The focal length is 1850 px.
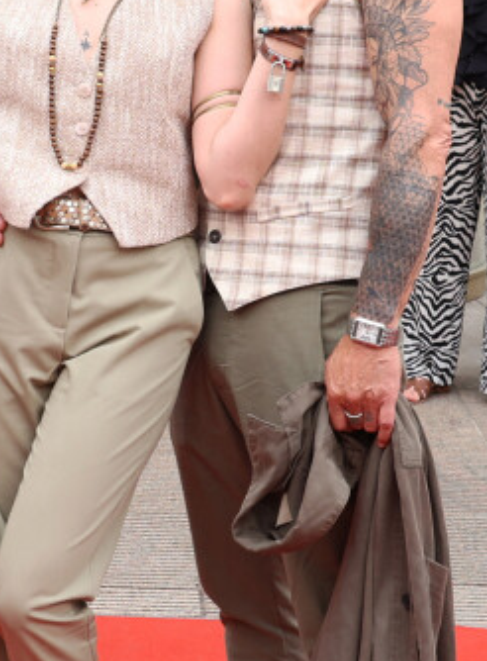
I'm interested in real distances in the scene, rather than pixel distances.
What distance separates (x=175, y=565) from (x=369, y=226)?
2.25 meters

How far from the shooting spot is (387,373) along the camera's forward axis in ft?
8.63

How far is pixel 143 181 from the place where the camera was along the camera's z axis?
105 inches

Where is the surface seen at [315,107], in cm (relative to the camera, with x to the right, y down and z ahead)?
(10, -32, 268)

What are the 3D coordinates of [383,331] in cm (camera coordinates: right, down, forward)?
(20, 0, 261)

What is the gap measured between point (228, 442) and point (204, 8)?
0.67 m

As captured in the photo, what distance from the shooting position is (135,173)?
8.77 ft

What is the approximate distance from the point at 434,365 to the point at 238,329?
13.7ft

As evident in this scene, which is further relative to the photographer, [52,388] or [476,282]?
[476,282]

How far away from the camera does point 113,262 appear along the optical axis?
2656 millimetres

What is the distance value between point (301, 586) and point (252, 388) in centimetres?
31

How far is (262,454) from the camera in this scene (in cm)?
267

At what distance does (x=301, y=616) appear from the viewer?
280 cm

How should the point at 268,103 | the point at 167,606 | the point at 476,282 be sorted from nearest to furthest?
the point at 268,103 → the point at 167,606 → the point at 476,282

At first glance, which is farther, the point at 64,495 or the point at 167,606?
the point at 167,606

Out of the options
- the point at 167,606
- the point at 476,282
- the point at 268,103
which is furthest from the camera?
the point at 476,282

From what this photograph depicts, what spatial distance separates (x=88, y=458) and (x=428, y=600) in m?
0.53

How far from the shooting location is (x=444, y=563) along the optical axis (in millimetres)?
2740

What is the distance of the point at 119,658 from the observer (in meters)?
4.04

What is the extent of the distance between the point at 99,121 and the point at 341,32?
1.22 ft

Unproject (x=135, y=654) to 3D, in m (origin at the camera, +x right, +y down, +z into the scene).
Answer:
(-0.24, 0.71, 4.06)

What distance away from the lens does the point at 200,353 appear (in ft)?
9.24
